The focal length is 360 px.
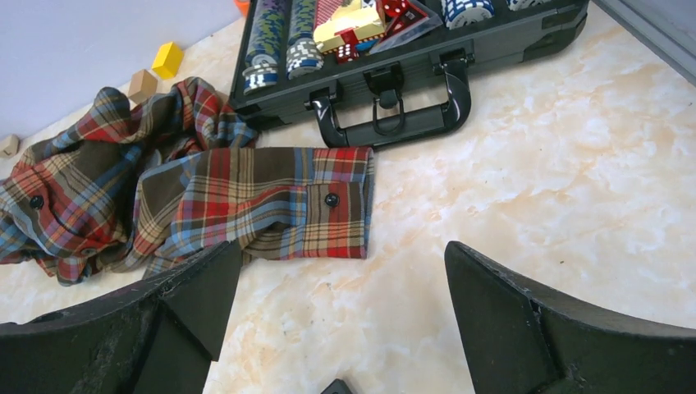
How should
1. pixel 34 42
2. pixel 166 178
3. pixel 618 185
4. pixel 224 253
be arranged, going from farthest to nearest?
pixel 34 42 → pixel 166 178 → pixel 618 185 → pixel 224 253

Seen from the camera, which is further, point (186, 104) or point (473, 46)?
point (186, 104)

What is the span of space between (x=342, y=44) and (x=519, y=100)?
16.9 cm

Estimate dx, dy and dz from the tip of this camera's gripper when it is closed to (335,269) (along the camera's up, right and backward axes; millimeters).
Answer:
(-38, -7, -150)

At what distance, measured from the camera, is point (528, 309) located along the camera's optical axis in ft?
0.272

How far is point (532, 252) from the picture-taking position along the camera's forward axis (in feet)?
0.820

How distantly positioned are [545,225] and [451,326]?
0.099 metres

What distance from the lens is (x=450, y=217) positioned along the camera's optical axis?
28.4 centimetres

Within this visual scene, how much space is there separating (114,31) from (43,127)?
0.801 feet

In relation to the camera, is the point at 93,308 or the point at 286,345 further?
the point at 286,345

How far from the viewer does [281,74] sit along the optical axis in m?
0.356

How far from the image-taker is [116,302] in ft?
0.270

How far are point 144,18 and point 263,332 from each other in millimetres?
496

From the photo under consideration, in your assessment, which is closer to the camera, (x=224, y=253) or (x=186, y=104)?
(x=224, y=253)

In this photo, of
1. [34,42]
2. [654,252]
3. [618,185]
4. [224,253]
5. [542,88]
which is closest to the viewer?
[224,253]

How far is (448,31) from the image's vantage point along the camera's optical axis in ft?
0.986

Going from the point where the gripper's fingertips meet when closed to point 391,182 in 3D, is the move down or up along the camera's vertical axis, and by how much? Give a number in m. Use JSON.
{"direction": "up", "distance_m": 0.035}

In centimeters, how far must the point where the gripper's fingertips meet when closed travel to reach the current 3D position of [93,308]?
8.8

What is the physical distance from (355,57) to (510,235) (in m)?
0.207

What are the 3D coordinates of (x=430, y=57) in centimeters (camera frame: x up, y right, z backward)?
(12.1, 7.0, -30.4)

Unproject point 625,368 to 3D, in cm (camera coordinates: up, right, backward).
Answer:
(-2.6, 4.3, -5.5)

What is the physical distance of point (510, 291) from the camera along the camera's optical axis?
0.092 metres

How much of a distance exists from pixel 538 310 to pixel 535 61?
0.310 meters

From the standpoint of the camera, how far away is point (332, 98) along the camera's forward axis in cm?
33.0

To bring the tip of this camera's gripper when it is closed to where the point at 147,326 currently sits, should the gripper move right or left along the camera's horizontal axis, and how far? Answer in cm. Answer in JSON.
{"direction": "left", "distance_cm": 4.3}

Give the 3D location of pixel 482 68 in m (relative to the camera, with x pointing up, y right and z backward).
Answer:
(0.119, 0.121, -0.320)

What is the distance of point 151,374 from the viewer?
0.085 metres
